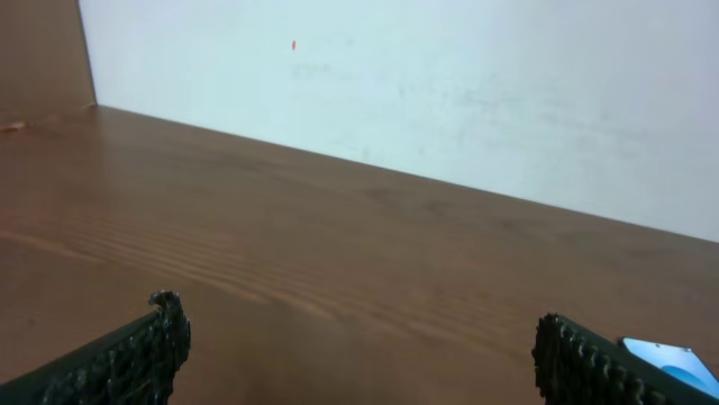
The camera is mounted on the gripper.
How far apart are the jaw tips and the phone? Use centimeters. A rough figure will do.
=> 41 cm
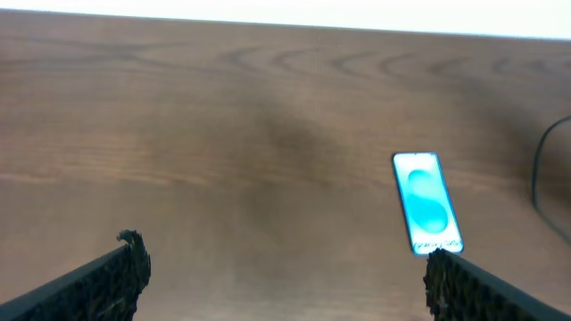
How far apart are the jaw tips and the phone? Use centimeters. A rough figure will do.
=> 41 cm
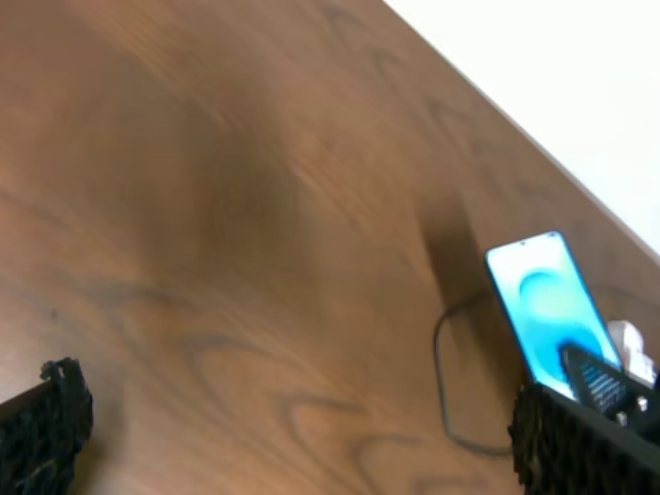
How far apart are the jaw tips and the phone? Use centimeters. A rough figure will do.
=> 36 cm
